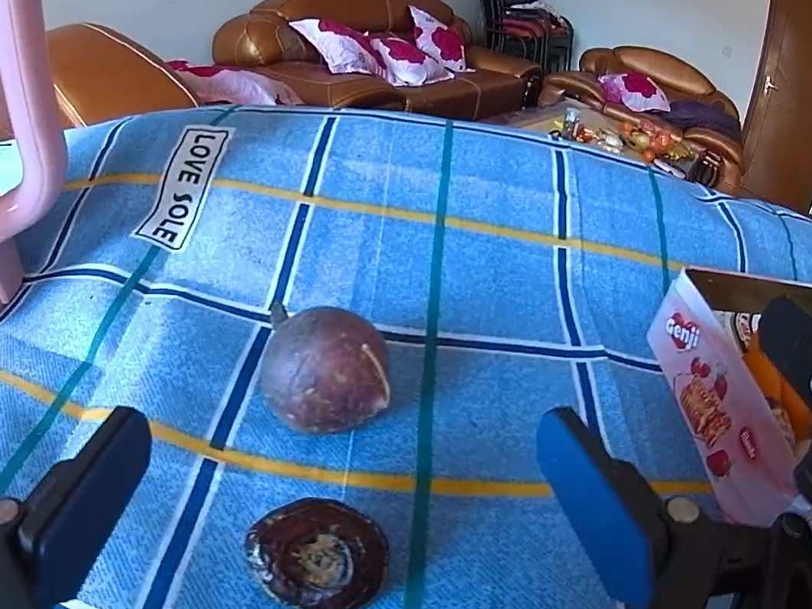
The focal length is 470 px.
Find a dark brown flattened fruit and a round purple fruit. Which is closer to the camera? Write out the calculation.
Dark brown flattened fruit: pixel (318, 556), depth ≈ 11.5 cm
Round purple fruit: pixel (325, 371), depth ≈ 15.1 cm
Depths: 11.5 < 15.1
Answer: dark brown flattened fruit
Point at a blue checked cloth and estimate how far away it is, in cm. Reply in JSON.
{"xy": [431, 230], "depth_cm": 26.1}
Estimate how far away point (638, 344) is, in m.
0.225
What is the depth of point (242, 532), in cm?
13.9
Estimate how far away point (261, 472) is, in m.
0.160
